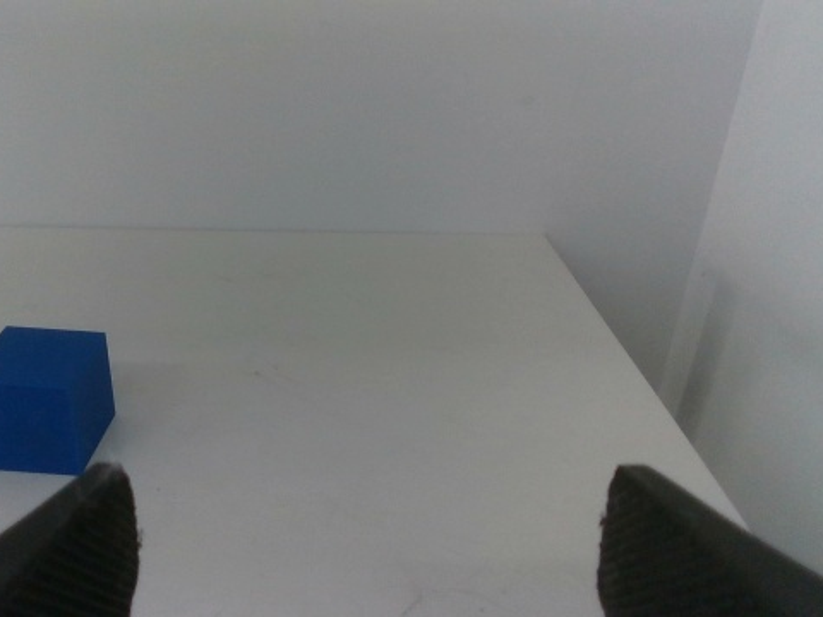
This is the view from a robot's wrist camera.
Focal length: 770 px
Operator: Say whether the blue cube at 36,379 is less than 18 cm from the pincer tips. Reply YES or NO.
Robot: NO
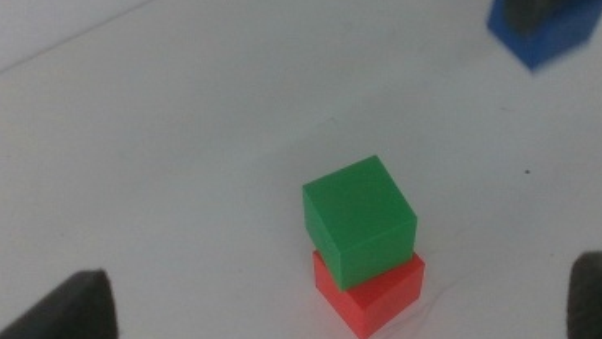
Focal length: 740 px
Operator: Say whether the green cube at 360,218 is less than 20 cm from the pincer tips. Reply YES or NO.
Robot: NO
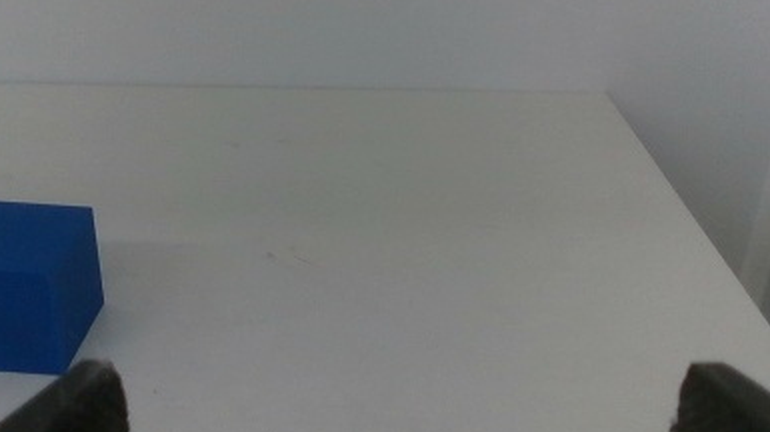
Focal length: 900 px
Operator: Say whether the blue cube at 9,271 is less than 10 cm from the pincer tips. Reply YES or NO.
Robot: NO
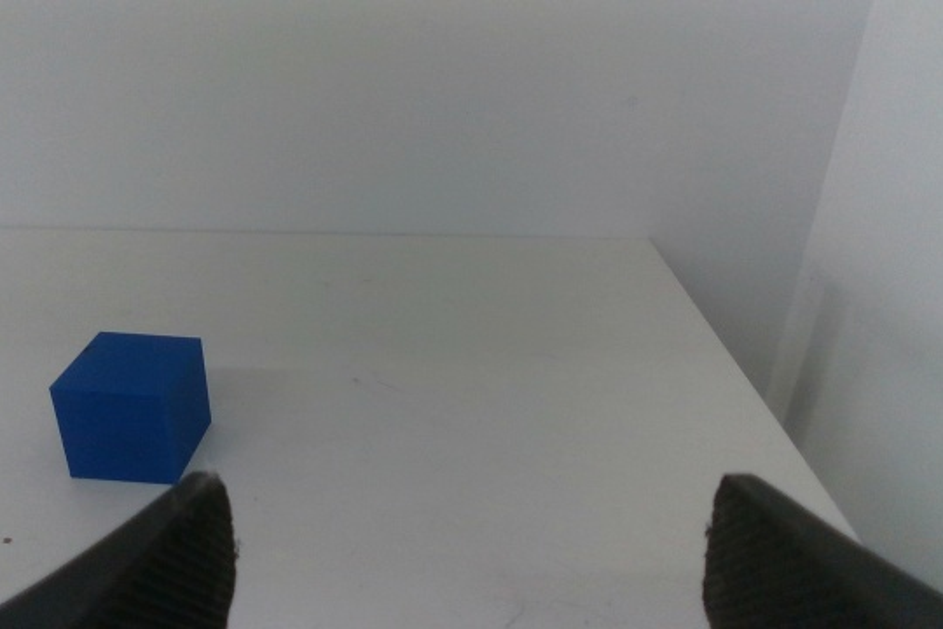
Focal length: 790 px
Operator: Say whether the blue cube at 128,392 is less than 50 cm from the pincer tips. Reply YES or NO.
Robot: YES
